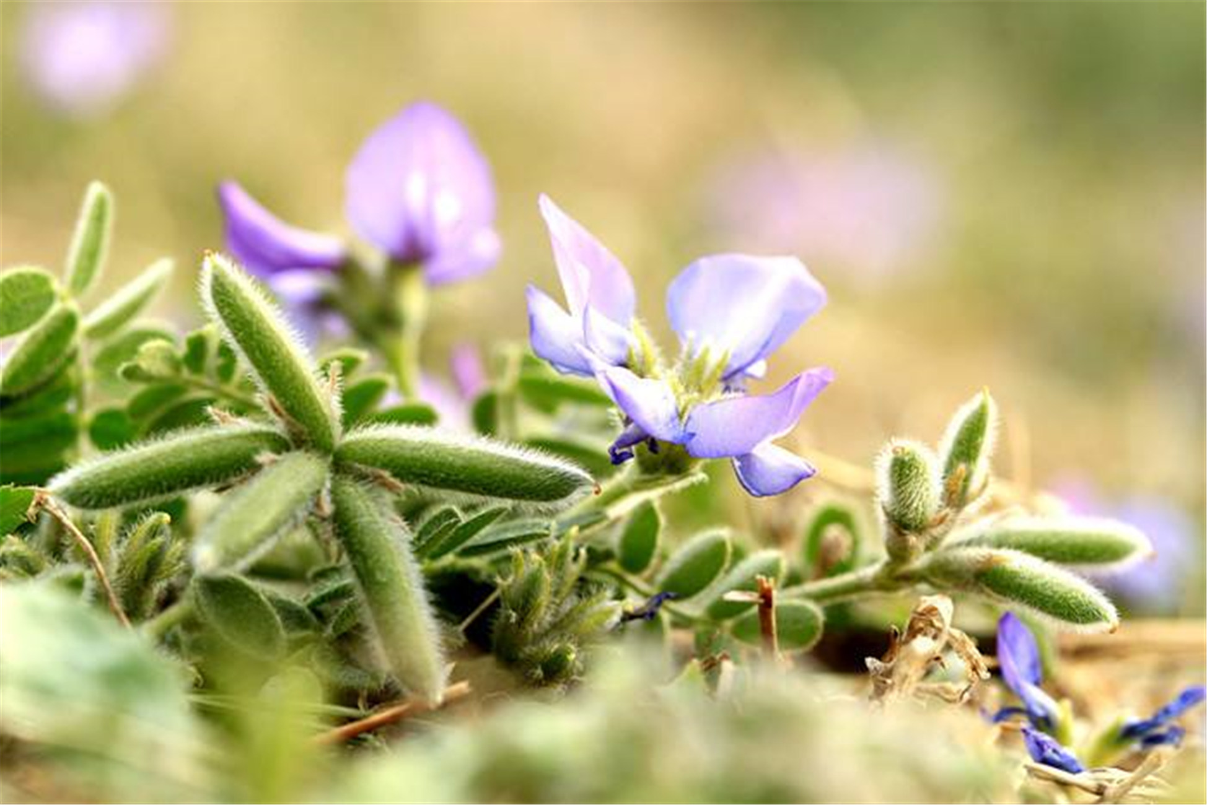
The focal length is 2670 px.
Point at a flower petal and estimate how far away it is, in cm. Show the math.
Location: (420, 186)
Opposite edges: (408, 106), (430, 260)
Size in pixels = √((430 − 408)² + (260 − 106)²) = 156 px
True size ≈ 1.4 cm
Depth = focal length × true size ÷ size in pixels = 2670 × 1.4 ÷ 156 = 24.0 cm
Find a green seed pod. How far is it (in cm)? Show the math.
Location: (464, 464)
Opposite edges: (341, 444), (592, 485)
Size in pixels = √((592 − 341)² + (485 − 444)²) = 254 px
True size ≈ 1.7 cm
Depth = focal length × true size ÷ size in pixels = 2670 × 1.7 ÷ 254 = 17.9 cm
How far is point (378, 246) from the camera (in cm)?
24.6
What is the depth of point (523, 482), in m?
0.175
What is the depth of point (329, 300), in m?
0.251
